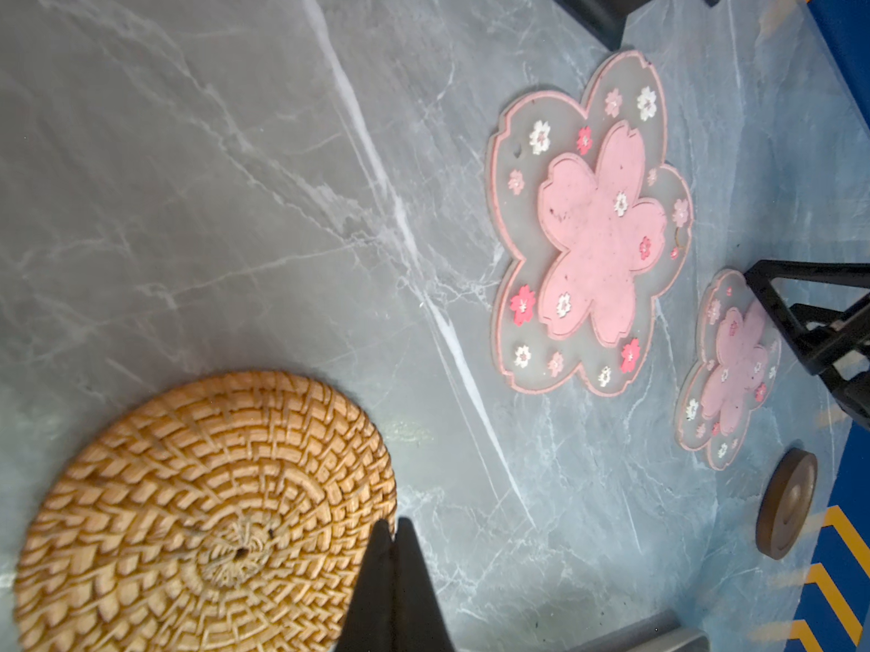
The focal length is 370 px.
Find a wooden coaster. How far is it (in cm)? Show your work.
Position in the image: (790, 491)
Endpoints: (766, 554), (807, 452)
Size in the image = √((807 - 766)² + (554 - 452)²) = 110 px
Actual size ≈ 10.3 cm
Distance from the camera = focal length × actual size / size in the image = 370 × 10.3 / 110 = 34.6 cm
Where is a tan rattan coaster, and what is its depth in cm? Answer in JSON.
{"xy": [197, 537], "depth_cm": 10.9}
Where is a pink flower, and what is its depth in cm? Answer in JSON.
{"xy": [597, 237], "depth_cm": 18.1}
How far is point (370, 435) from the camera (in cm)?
13.2
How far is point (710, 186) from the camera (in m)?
0.225
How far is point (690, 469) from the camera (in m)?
0.274
